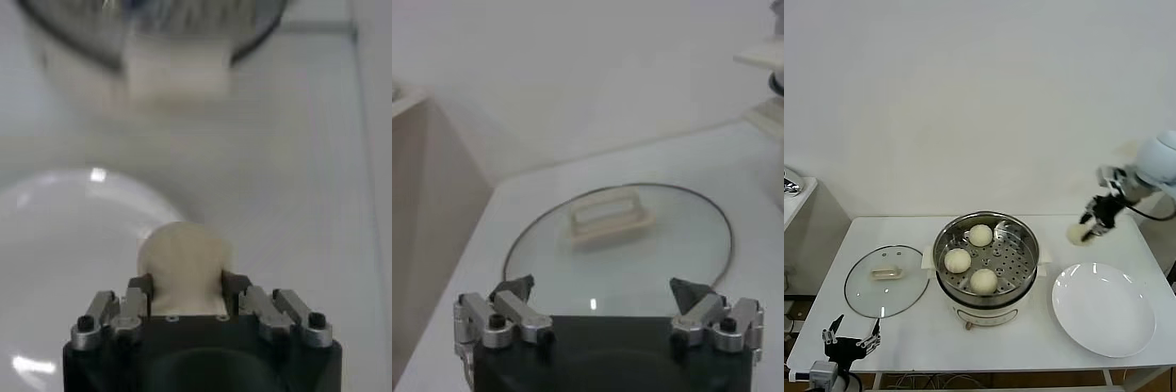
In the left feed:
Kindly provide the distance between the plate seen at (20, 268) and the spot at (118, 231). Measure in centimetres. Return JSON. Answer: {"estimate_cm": 11.8}
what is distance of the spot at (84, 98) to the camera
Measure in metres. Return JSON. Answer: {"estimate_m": 0.441}
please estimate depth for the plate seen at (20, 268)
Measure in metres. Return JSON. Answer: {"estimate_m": 0.386}
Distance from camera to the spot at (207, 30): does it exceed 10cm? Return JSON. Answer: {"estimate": true}
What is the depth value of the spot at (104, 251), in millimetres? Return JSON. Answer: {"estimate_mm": 415}
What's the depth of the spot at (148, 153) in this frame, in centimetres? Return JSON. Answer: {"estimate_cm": 45.5}
